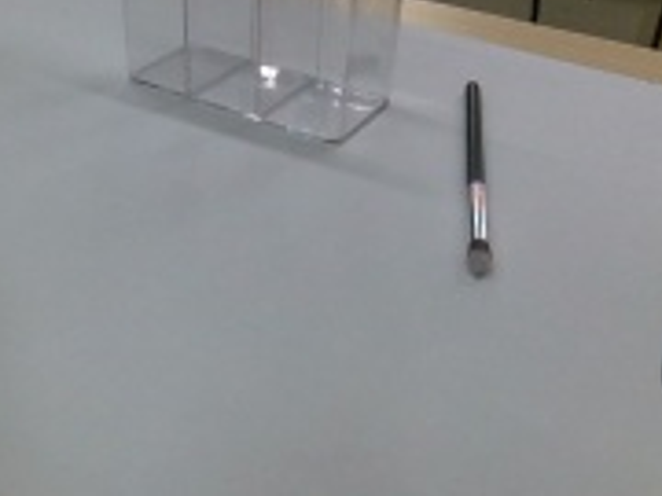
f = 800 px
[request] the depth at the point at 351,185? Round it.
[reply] 13 inches
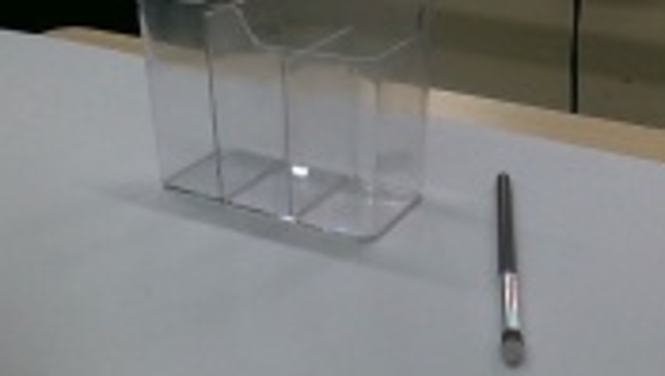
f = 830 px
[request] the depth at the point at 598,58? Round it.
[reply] 60 inches
